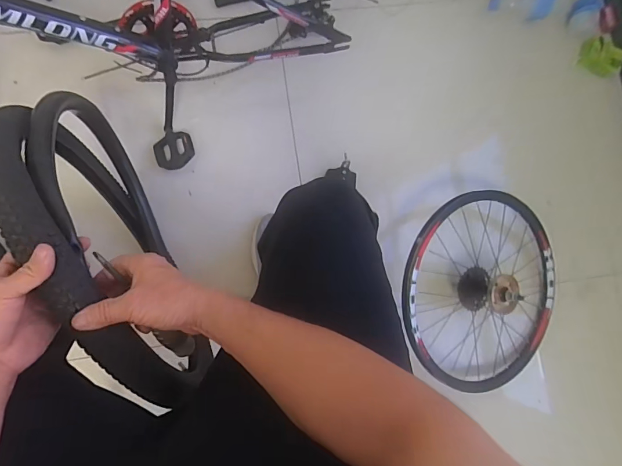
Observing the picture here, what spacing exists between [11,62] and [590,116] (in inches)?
55.91

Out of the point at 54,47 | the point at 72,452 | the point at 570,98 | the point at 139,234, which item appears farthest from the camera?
the point at 570,98

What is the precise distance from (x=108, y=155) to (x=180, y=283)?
517 millimetres

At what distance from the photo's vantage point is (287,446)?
18.24 inches

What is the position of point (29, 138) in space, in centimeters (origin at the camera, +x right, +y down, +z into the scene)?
(-34.6, -11.6, 45.1)

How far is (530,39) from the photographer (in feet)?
3.72

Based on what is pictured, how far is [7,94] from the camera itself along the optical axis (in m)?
0.84

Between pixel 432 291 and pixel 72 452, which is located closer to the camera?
pixel 72 452

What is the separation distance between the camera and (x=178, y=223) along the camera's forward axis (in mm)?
940

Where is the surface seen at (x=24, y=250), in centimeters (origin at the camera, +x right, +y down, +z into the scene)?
(-28.7, 1.7, 36.7)

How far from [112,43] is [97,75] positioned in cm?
20.5

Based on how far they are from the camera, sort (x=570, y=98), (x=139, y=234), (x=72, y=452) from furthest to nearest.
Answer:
1. (x=570, y=98)
2. (x=139, y=234)
3. (x=72, y=452)

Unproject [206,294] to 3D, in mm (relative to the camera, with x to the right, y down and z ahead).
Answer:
(-107, 62, 385)

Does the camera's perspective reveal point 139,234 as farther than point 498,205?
No

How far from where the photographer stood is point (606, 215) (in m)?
1.01

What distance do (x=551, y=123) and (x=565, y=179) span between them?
167 mm

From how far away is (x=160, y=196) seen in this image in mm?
949

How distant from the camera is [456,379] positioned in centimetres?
90.4

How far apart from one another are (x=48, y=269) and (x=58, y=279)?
0.02 metres

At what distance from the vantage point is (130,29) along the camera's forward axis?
77.8 centimetres

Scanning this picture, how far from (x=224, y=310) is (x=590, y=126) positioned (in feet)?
3.50

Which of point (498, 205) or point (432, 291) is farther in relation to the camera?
point (432, 291)

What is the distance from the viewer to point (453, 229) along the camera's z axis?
0.87 meters
